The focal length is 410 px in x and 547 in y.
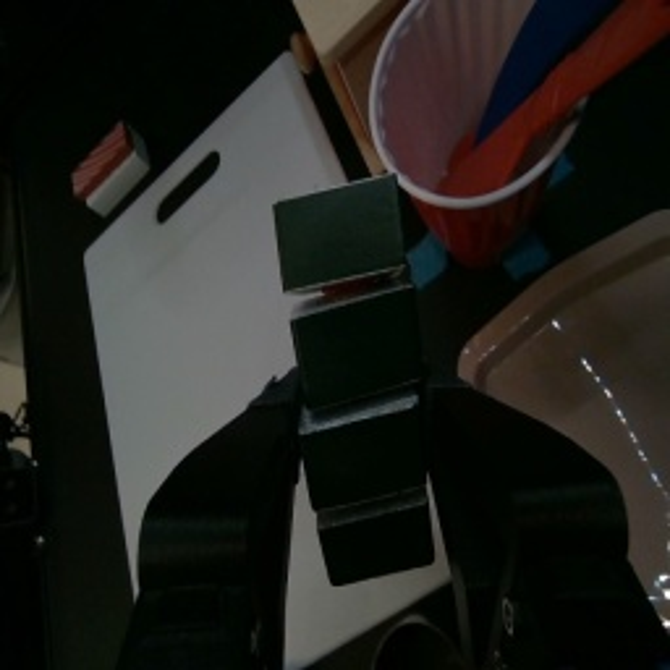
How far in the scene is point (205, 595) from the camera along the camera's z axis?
0.070 metres

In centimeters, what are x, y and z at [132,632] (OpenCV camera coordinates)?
(-3.4, 3.7, 6.7)

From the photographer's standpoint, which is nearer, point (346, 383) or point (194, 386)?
point (346, 383)

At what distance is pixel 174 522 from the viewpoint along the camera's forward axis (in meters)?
0.071

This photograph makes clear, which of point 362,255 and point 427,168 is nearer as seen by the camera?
point 362,255

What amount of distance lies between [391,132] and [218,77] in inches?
10.52

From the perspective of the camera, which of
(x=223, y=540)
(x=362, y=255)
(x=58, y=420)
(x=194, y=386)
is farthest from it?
(x=58, y=420)

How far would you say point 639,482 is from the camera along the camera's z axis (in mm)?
221

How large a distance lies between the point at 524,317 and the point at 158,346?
0.302 meters

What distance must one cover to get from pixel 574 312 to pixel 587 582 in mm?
214

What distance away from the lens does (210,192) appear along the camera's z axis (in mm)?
385

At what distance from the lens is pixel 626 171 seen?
25.5 centimetres

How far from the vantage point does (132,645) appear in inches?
2.57

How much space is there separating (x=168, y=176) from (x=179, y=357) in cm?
14.8

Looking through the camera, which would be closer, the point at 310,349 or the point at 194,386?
the point at 310,349

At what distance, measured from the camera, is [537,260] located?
26.5 cm

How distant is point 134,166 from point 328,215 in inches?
15.02

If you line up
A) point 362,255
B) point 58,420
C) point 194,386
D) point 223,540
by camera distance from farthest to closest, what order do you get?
1. point 58,420
2. point 194,386
3. point 362,255
4. point 223,540

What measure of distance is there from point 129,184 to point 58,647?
0.326m

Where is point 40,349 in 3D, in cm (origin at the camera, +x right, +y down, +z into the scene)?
(-31.7, 1.1, 43.3)

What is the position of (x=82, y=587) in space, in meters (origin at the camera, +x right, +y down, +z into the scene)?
(-0.219, 0.162, 0.348)

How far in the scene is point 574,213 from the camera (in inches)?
10.31

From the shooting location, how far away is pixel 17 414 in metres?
0.409
